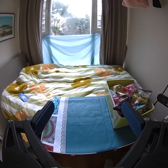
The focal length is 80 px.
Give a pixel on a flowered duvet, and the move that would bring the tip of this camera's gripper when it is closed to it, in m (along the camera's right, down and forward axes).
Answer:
(62, 80), offset (-0.298, -0.075, 0.926)

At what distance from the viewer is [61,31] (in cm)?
126.4

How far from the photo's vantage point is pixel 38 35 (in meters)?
1.098

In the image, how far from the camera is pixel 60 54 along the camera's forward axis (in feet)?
4.761

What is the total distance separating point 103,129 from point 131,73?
120.1 cm

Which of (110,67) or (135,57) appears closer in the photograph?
(135,57)

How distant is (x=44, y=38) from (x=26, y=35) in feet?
1.313

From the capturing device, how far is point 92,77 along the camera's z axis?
1.103m

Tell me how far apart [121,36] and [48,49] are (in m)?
1.461

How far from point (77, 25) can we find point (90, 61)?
2.616ft

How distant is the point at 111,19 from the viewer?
983 millimetres

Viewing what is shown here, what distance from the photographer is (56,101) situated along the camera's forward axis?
544 mm

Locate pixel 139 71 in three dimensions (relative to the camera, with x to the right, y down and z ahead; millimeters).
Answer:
(837, -181, 973)

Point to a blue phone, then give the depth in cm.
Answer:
(23, 97), 70.9 cm

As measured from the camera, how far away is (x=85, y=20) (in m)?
1.191

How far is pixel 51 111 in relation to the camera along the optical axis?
9.8 centimetres

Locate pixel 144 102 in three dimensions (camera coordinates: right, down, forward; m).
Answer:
(0.325, 0.105, 0.328)

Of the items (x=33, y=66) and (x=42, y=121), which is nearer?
(x=42, y=121)

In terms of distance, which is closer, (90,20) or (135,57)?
(135,57)

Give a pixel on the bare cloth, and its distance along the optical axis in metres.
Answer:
[87,116], 0.452 metres
